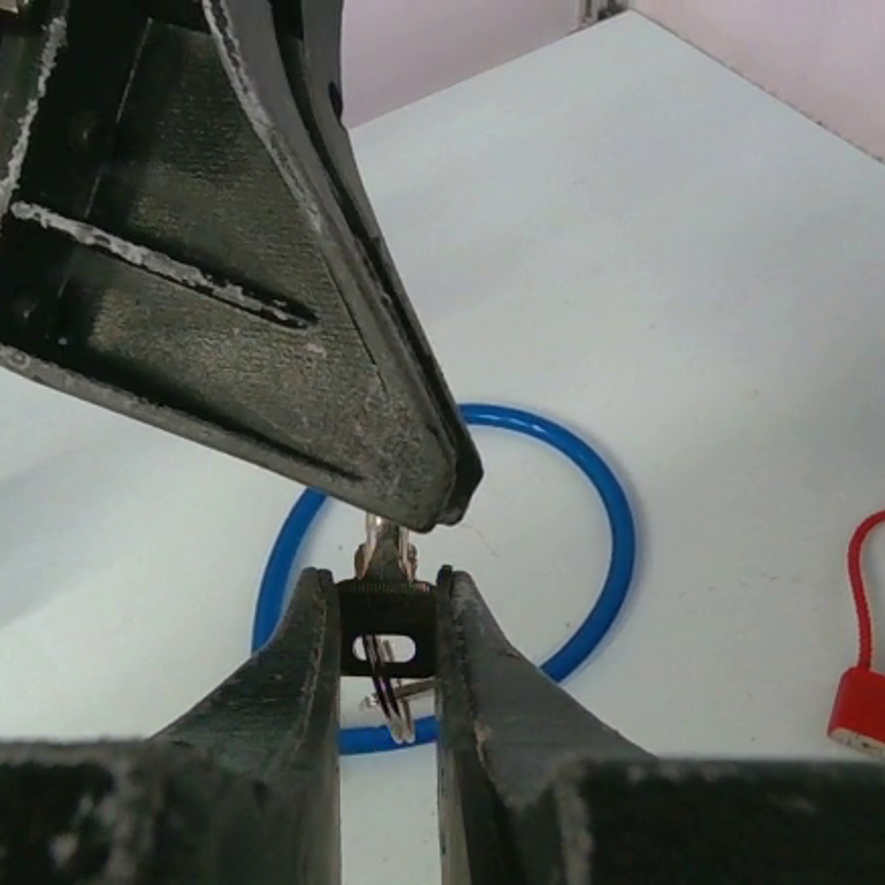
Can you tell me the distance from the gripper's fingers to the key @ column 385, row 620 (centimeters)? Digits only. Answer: 1.6
